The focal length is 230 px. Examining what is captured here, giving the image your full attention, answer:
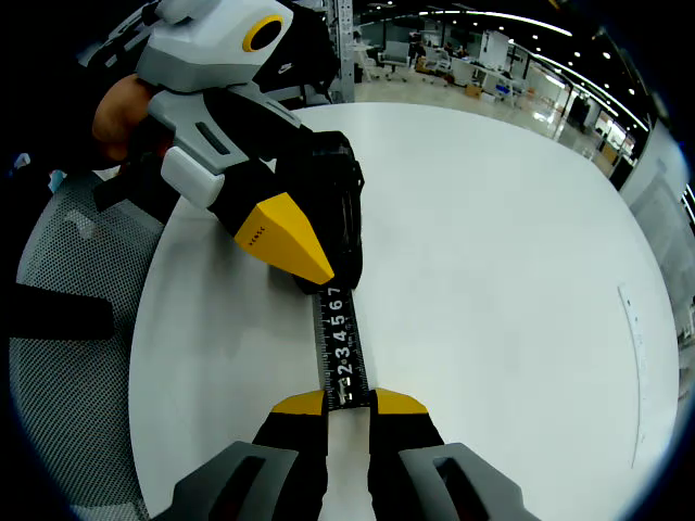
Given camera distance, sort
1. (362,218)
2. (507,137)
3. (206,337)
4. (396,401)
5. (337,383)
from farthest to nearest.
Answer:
(507,137) → (362,218) → (206,337) → (337,383) → (396,401)

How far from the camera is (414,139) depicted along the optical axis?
0.247 metres

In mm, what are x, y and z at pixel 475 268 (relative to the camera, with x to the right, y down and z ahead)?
(96, -6, 160)

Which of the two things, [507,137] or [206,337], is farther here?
[507,137]

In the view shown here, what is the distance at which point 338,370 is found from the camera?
0.114 m

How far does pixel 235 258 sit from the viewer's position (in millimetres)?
169

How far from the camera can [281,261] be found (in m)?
0.105

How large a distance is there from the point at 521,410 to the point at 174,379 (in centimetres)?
25.4

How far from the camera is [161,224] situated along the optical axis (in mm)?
212

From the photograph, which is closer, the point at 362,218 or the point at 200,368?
the point at 200,368

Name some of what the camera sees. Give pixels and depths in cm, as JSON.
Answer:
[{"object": "white table", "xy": [489, 271], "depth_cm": 15.8}, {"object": "black tape measure", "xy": [342, 343], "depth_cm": 12.5}]

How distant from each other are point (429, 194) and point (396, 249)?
0.240 ft

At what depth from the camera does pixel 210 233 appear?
18.3 centimetres

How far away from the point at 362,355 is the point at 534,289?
156mm

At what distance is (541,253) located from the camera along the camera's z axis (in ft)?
0.543

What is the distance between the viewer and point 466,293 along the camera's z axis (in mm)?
151

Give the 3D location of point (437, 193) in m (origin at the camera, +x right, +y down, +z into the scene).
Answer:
(0.082, -0.078, 0.197)

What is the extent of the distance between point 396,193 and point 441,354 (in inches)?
5.55
